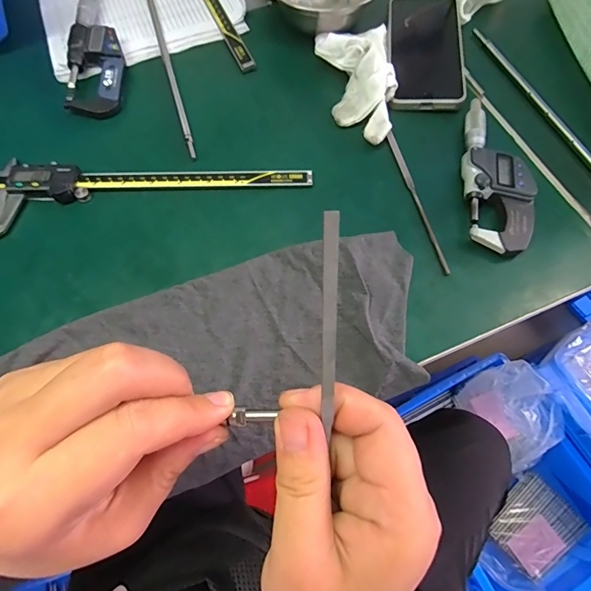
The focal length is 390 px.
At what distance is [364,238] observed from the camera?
321 millimetres

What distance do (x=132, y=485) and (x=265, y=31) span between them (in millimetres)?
468

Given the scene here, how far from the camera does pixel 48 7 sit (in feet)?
1.471

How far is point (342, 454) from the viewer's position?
15.4 centimetres

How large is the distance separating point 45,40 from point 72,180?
0.704 feet

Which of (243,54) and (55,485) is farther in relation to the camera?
(243,54)

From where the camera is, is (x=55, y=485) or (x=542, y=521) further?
(x=542, y=521)

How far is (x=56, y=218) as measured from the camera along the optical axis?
13.69 inches

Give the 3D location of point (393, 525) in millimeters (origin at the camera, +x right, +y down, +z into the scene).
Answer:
(33, 78, 132)

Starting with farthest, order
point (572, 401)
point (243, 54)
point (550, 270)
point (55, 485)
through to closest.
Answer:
point (572, 401)
point (243, 54)
point (550, 270)
point (55, 485)

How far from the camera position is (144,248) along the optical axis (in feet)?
1.111

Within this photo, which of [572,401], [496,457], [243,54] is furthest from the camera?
[572,401]

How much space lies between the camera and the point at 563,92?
0.409 meters

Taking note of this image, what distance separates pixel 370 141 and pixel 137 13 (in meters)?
0.320

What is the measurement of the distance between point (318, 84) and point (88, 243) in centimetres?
27.4

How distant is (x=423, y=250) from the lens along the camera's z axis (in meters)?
0.324

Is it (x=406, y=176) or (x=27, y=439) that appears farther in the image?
(x=406, y=176)

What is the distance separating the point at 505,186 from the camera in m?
0.322

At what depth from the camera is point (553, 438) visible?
0.622 m

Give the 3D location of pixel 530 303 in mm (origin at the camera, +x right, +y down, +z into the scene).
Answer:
(185, 6, 307)

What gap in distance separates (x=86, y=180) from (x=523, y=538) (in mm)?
920

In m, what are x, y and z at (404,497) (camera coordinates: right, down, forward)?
(0.037, 0.069, 0.134)
